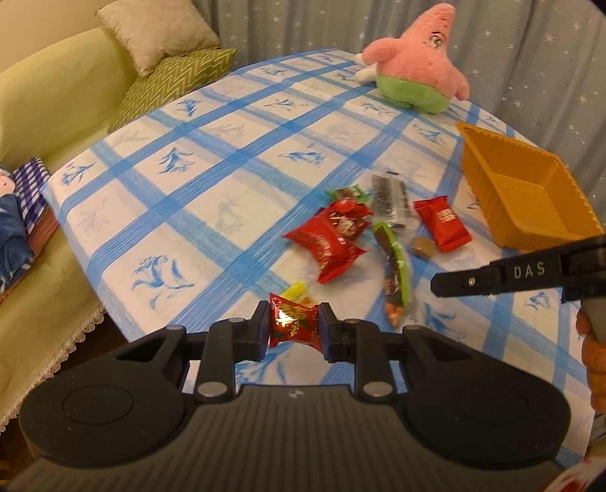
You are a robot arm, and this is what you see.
how much deeper in the frame is pixel (256, 100) than pixel (320, 146)
(Unit: mm) Roughly is fine. 73 millimetres.
Please compute the straight-line distance between pixel (478, 314) and pixel (320, 146). (Unit: mm) Roughly is fine. 286 millimetres.
What's the distance from my viewpoint to pixel (79, 233)? (Unit: mm) Roughly is fine. 246 millimetres.
From the camera, how far is pixel (309, 110)? (Unit: mm) Roughly is fine. 435 millimetres.
Is pixel (478, 314) at less than 100 millimetres from the camera? No.
